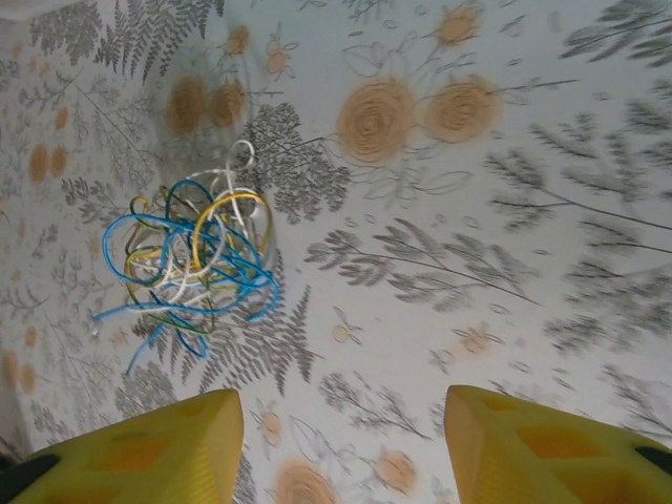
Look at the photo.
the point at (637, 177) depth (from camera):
14 centimeters
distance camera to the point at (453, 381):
17 centimeters
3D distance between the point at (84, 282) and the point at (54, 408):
12 centimeters
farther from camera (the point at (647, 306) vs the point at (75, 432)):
the point at (75, 432)
